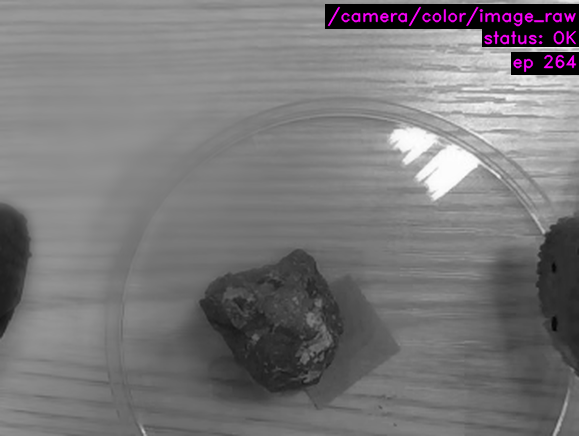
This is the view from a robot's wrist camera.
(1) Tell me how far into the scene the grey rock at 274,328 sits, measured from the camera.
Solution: 11.7 centimetres
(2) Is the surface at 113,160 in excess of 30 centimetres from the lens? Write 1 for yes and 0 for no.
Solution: 0
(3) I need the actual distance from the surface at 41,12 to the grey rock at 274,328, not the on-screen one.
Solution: 8.8 centimetres
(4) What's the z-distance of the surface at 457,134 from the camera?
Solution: 13.5 centimetres
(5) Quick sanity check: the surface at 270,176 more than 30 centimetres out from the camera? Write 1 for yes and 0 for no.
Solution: 0
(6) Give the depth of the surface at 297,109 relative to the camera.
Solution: 13.5 centimetres
